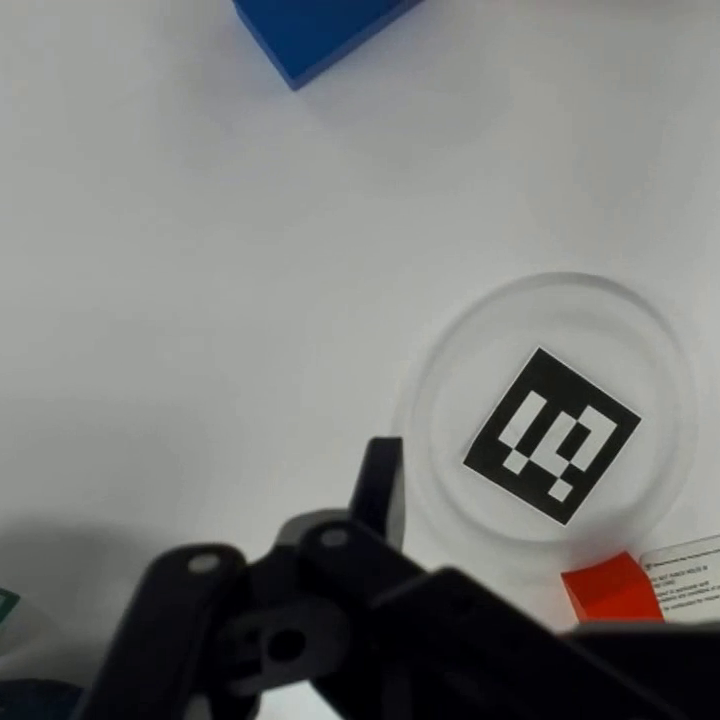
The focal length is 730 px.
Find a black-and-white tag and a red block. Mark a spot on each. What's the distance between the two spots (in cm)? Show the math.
Black-and-white tag: at (552, 437), depth ~ 30.0 cm
Red block: at (611, 592), depth ~ 29.1 cm
Gap across the image ~ 6.5 cm
Depth gap = 30.0 - 29.1 = 0.9 cm
Total distance = sqrt(gap across the image**2 + depth gap**2) = sqrt(6.5**2 + 0.9**2) = 6.6 cm
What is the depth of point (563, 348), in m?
0.293
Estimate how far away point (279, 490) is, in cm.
28.6
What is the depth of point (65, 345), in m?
0.260
